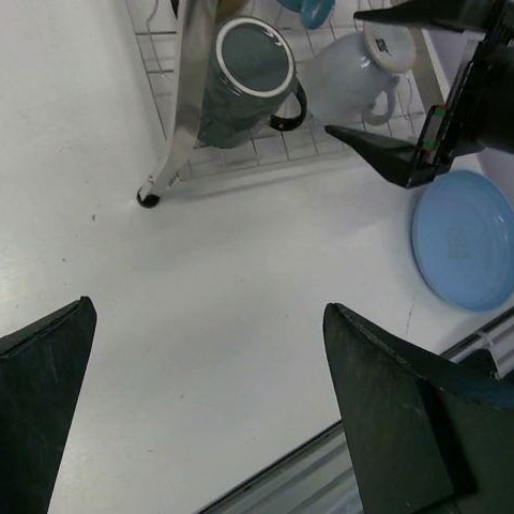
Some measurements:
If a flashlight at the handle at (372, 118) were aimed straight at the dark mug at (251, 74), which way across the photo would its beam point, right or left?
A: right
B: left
B
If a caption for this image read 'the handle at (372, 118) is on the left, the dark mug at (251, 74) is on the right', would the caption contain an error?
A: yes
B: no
A
